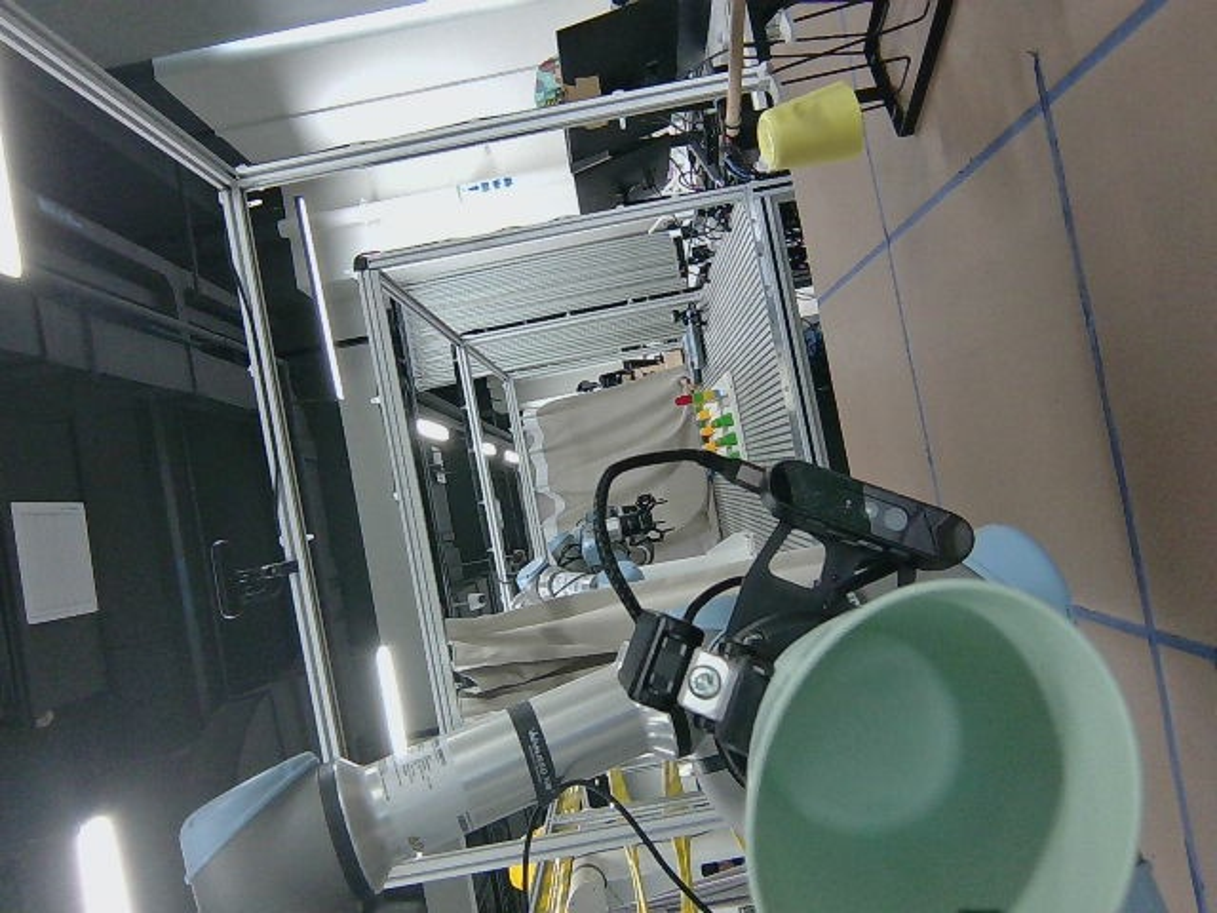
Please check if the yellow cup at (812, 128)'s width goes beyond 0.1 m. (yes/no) no
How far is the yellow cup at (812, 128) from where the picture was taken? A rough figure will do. Maybe 0.84 m.
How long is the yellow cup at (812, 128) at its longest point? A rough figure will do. 0.10 m.
